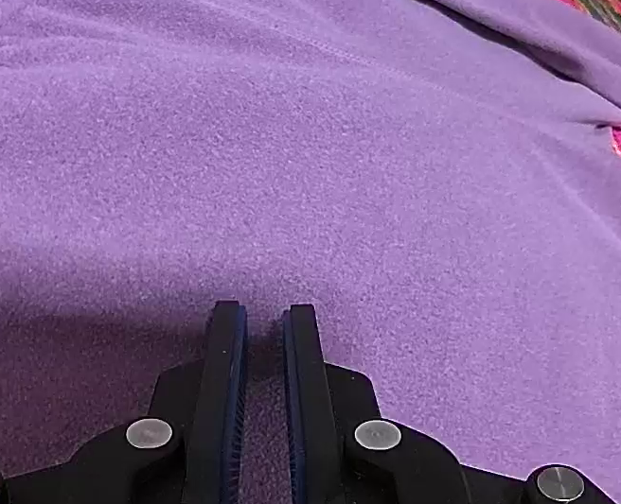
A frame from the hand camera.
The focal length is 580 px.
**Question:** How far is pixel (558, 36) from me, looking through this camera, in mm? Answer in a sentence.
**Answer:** Pixel (558, 36) has a depth from the camera of 297 mm.

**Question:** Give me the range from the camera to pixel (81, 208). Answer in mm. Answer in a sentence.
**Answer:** Looking through the camera, pixel (81, 208) is about 123 mm away.

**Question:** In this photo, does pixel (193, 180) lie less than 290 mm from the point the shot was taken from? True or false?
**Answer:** true

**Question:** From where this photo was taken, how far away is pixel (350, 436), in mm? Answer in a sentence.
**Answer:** Pixel (350, 436) lies at roughly 81 mm from the camera.

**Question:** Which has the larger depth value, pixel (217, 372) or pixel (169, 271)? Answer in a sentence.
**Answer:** Between pixel (217, 372) and pixel (169, 271), the more distant from the lens is pixel (169, 271).

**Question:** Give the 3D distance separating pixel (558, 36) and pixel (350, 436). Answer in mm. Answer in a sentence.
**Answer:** Going straight from pixel (558, 36) to pixel (350, 436) covers 296 mm.

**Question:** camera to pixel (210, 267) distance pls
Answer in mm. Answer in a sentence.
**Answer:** The depth at pixel (210, 267) is 130 mm.

